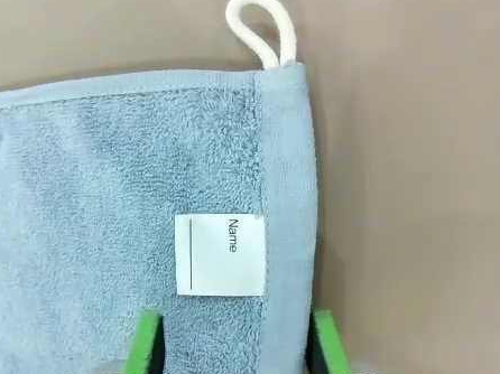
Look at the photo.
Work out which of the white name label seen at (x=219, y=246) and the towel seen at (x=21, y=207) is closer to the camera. the white name label
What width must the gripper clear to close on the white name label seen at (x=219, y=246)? about 0.035 m
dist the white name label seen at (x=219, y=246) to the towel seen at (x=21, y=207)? about 0.099 m
